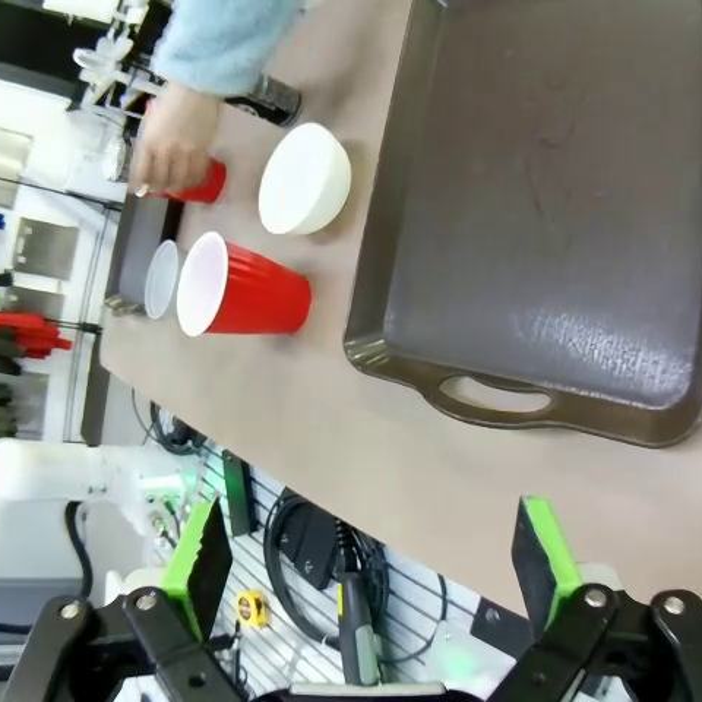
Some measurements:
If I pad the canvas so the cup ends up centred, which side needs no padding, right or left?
right
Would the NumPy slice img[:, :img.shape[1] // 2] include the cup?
yes
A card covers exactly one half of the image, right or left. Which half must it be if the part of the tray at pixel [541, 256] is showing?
left
